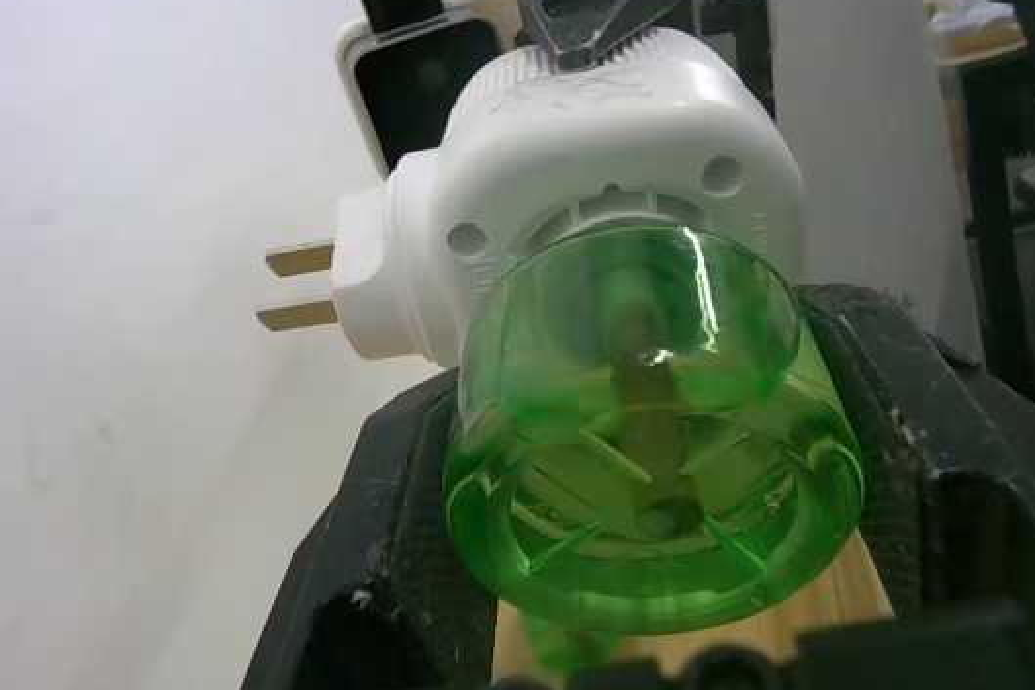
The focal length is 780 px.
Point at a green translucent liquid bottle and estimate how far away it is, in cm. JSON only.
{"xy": [654, 470], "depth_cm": 7.8}
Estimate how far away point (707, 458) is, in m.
0.077
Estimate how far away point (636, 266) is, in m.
0.081
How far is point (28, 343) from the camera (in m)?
0.322
